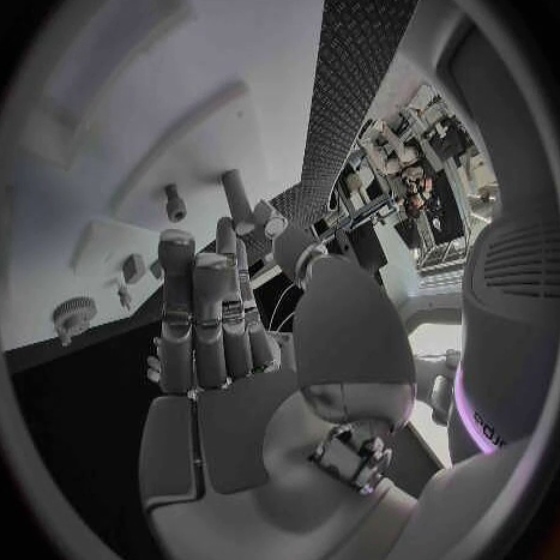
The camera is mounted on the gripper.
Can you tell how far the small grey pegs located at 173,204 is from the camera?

Approx. 8.5 centimetres

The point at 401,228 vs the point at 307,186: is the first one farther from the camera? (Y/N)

Y

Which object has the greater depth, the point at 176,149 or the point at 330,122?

The point at 330,122

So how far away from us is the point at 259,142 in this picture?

Approx. 10.9 centimetres

